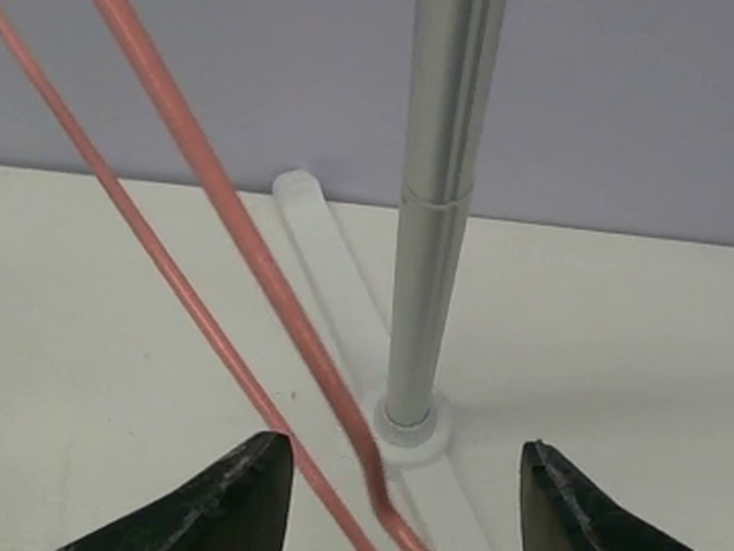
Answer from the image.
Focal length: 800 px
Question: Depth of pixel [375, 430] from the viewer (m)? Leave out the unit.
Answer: 0.451

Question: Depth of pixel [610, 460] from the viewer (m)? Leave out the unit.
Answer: 0.475

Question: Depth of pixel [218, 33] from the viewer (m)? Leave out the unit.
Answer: 0.456

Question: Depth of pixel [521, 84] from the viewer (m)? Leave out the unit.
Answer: 0.464

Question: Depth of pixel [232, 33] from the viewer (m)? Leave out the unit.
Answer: 0.456

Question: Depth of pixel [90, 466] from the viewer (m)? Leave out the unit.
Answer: 0.457

